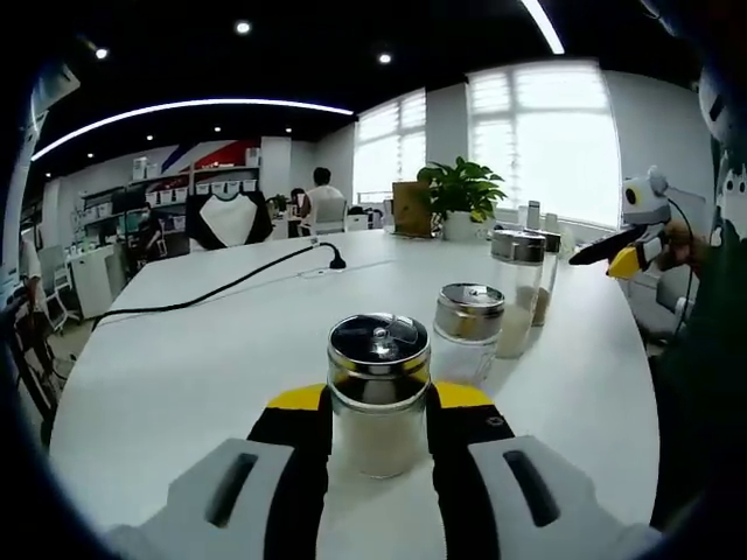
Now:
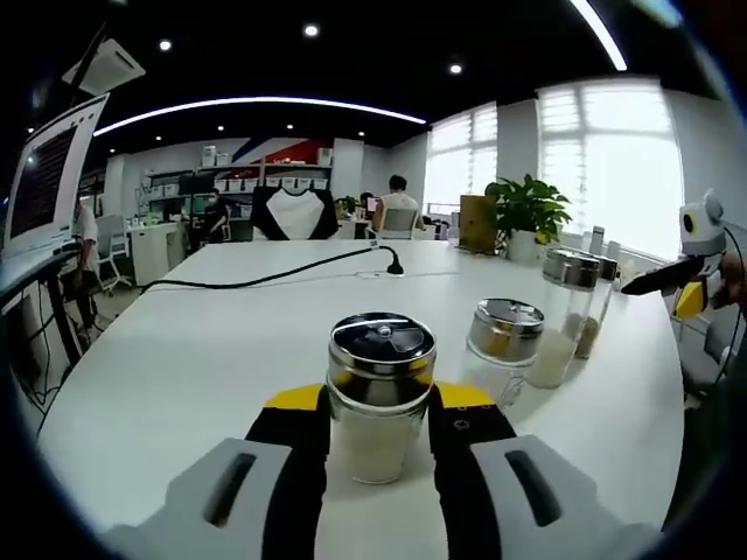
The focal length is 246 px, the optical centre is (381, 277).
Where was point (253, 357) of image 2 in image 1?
[221, 378]
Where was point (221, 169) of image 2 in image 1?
[151, 181]
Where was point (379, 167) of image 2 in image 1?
[307, 162]
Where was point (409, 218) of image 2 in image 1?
[339, 210]
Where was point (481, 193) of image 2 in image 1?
[413, 178]
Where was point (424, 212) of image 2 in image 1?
[354, 203]
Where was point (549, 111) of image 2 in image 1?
[479, 94]
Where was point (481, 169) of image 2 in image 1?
[410, 155]
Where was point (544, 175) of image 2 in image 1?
[475, 155]
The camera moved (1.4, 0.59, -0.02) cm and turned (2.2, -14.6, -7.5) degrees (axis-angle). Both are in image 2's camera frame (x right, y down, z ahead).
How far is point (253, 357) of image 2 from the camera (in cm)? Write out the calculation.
Match in image 1: (221, 378)
Lens distortion: too large to triangulate
Depth by eye: about 20.0 cm
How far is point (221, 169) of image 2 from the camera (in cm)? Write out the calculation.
Match in image 1: (151, 181)
Lens distortion: too large to triangulate
Depth by eye: about 382.8 cm
